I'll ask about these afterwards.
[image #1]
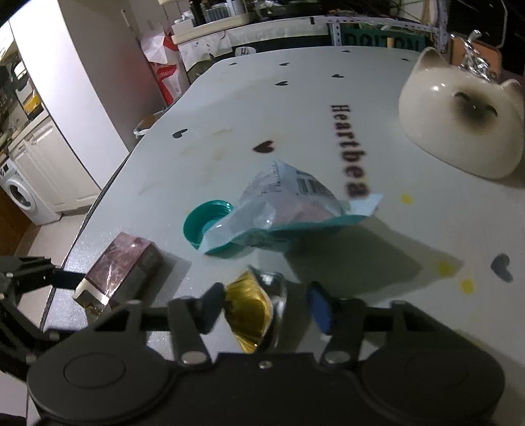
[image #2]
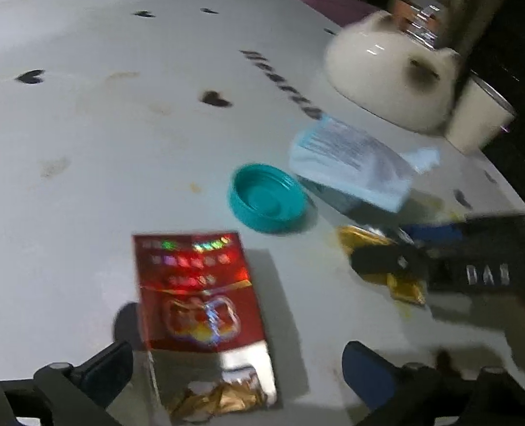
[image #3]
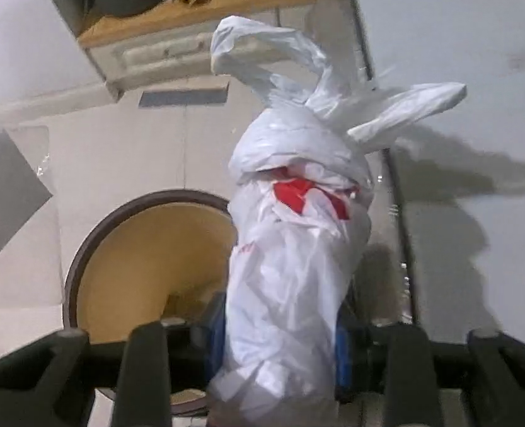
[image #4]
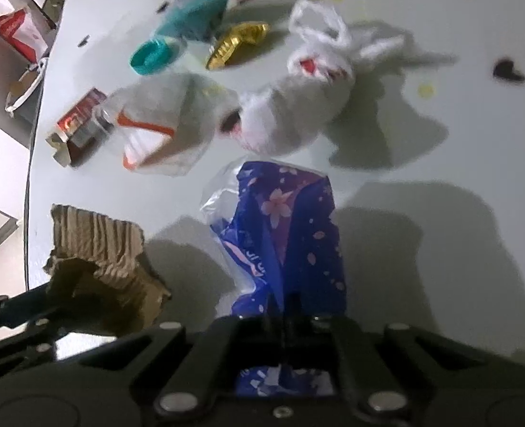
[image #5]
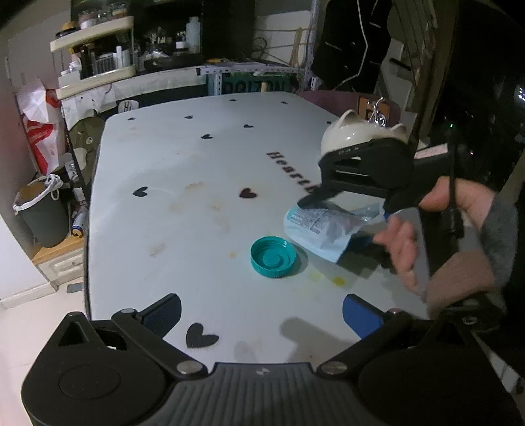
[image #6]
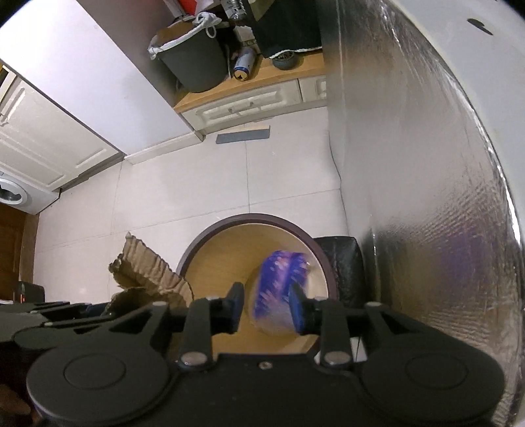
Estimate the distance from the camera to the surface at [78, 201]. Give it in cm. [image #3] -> 114.9
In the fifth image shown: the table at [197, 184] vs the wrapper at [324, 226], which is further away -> table
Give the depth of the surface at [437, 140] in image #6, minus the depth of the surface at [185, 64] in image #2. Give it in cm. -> -21.6
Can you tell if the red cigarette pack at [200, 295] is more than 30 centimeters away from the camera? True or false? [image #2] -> False
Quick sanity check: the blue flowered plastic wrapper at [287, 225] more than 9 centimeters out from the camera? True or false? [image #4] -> True
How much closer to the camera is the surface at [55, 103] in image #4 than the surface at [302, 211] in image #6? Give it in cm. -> 42.4
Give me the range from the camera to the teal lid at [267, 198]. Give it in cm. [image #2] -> 23.6
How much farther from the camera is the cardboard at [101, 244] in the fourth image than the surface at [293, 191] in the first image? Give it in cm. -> 6.3
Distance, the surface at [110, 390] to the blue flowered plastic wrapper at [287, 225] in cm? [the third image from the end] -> 9.6
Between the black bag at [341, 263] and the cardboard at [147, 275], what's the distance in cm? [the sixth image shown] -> 45.4
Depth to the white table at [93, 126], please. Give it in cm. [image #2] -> 24.0
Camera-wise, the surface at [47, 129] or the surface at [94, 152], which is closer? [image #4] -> surface at [94, 152]
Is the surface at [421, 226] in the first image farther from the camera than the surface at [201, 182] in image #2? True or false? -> False
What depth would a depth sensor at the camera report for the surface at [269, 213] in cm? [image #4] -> 14.1
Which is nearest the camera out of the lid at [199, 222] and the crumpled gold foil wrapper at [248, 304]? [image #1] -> crumpled gold foil wrapper
